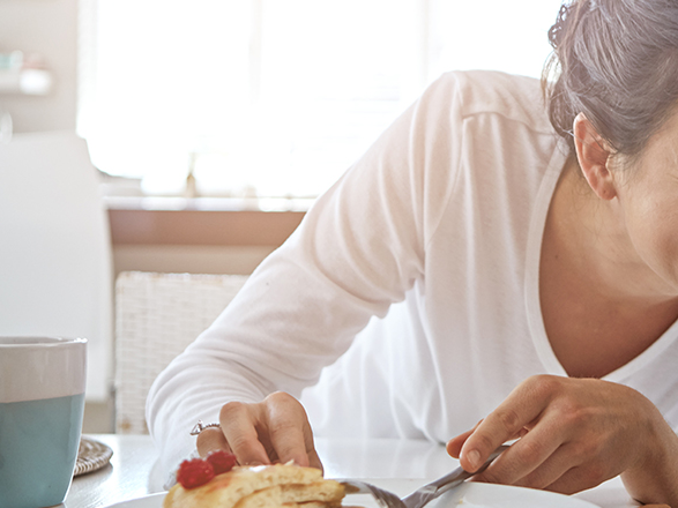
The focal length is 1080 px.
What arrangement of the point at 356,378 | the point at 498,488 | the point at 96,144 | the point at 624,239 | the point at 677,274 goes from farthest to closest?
the point at 96,144 > the point at 356,378 > the point at 624,239 > the point at 677,274 > the point at 498,488

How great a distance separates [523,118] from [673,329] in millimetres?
285

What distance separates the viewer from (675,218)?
0.88 metres

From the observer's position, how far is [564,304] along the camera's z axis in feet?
3.95

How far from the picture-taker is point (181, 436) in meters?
0.88

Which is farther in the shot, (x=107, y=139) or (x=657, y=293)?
(x=107, y=139)

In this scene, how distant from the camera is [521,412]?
0.75 metres

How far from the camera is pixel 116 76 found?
4.57 metres

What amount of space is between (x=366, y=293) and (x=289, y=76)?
133 inches

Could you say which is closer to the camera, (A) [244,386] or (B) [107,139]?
(A) [244,386]

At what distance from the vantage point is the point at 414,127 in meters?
1.16

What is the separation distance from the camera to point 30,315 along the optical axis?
2.37 m

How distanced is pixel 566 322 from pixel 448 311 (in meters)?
0.13

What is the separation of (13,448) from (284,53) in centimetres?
384

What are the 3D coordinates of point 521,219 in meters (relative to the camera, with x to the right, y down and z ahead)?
(0.20, -0.04, 1.17)

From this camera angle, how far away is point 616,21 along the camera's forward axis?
0.99 meters

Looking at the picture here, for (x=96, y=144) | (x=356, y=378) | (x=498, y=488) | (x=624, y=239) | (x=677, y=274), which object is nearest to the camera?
(x=498, y=488)

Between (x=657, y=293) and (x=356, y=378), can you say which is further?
(x=356, y=378)

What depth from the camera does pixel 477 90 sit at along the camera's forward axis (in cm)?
118

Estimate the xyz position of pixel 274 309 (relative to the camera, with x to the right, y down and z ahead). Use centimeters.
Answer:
(-6, 6, 108)

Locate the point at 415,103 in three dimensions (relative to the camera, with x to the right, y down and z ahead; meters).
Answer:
(0.09, -0.17, 1.20)

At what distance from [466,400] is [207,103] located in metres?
3.43

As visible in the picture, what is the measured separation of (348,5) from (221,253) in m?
2.20
